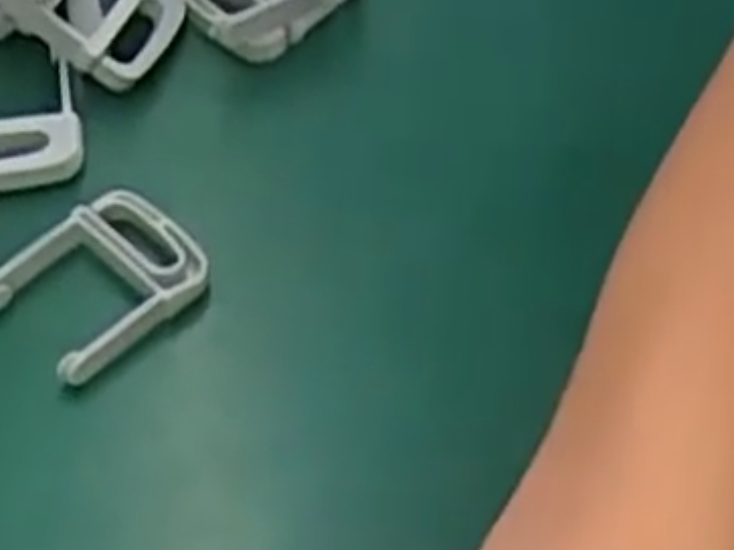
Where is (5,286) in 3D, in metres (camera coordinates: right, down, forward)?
(-0.092, 0.003, 0.364)

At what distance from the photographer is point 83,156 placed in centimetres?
39.6

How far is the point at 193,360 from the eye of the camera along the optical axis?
0.365 m

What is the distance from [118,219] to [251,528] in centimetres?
9.3

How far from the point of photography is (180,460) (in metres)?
0.347

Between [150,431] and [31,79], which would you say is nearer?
[150,431]

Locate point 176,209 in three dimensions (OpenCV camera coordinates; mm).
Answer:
(-51, -18, 385)

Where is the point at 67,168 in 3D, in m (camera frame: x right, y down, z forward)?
(-0.081, -0.029, 0.388)

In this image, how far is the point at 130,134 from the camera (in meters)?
0.404

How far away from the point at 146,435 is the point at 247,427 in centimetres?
2.6

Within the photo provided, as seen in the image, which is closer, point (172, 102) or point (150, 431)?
point (150, 431)

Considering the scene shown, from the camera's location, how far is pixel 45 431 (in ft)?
1.139

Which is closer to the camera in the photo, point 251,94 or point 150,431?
point 150,431

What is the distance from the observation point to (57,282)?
0.379 m

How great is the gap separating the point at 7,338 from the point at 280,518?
3.37 inches

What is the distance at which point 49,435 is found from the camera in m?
0.346

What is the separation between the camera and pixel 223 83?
0.419 meters

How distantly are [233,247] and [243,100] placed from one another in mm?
57

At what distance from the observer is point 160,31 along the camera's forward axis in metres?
0.418

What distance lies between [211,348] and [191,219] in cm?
3.7
